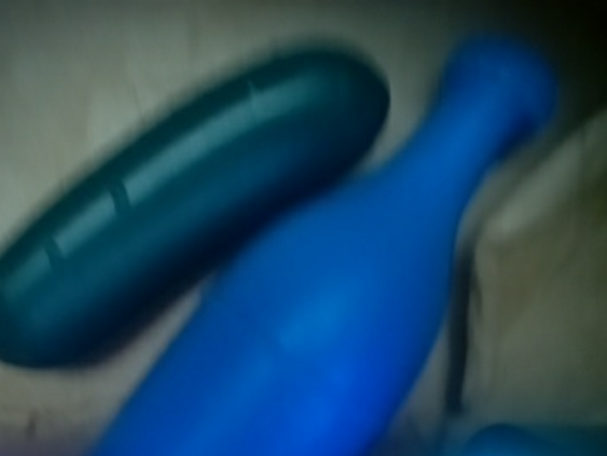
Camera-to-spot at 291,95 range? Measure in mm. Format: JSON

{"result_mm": 83}

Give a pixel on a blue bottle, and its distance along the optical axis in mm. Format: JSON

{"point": [270, 400], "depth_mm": 73}

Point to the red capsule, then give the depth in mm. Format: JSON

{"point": null, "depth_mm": null}

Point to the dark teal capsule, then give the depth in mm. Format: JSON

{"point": [179, 200], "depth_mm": 80}

